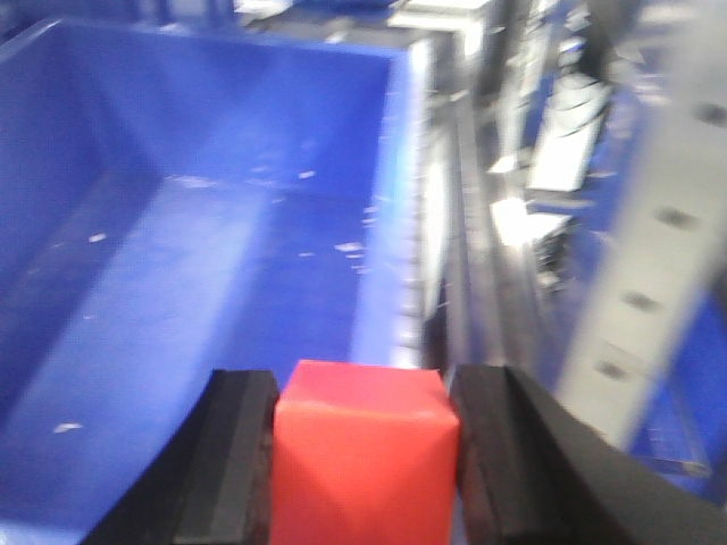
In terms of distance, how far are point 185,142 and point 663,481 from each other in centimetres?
60.9

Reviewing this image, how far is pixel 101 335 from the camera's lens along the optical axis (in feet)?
1.544

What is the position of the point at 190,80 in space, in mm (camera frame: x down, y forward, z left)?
(-178, 571, 175)

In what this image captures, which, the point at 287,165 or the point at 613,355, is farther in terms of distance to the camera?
the point at 287,165

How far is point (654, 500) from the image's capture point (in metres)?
0.069

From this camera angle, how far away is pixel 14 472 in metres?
0.380

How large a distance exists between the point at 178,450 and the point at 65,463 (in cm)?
36.9

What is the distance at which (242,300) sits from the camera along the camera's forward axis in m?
0.512

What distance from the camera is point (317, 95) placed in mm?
571

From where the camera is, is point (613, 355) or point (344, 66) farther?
point (344, 66)

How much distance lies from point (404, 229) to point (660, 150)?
0.458 ft

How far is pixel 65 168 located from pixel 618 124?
0.509m

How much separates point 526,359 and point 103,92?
0.492 meters

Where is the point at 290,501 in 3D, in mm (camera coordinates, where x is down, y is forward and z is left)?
(44, 100, 13)

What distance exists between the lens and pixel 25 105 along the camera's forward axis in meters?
0.500

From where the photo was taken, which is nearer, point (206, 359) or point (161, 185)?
point (206, 359)

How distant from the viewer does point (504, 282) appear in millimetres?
533

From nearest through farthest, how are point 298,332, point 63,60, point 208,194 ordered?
point 298,332
point 63,60
point 208,194

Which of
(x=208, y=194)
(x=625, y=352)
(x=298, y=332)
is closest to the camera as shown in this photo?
(x=625, y=352)

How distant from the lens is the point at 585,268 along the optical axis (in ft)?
1.007

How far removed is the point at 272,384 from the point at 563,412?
0.050 metres

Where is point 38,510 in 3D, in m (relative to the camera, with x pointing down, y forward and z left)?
(0.165, 0.364, 0.210)

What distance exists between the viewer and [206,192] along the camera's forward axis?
0.627 m
